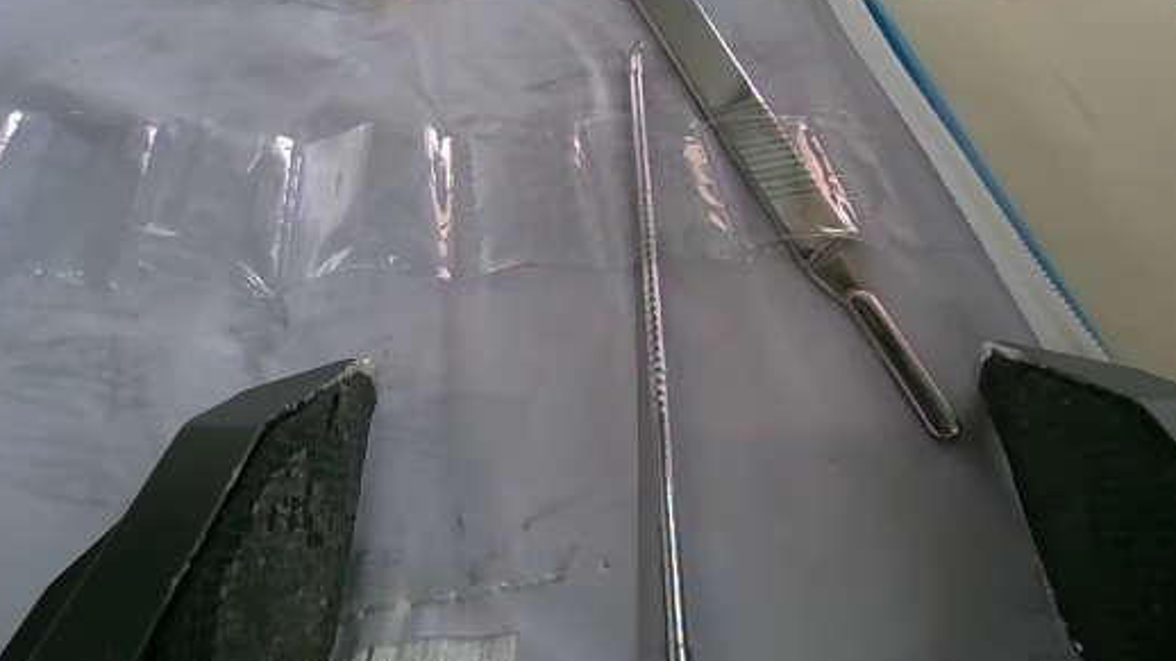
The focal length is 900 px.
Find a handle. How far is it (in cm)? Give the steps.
Location: (872, 319)
Edge pixels: (854, 291), (953, 438)
Apparent span = sqrt((953 - 854)^2 + (438 - 291)^2) = 177 px
Real span: about 2.1 cm
Distance from the camera = focal length * real span / apparent span = 900 * 2.1 / 177 = 10.7 cm
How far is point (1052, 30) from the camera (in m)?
0.158
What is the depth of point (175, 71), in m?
0.146
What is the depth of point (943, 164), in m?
0.127
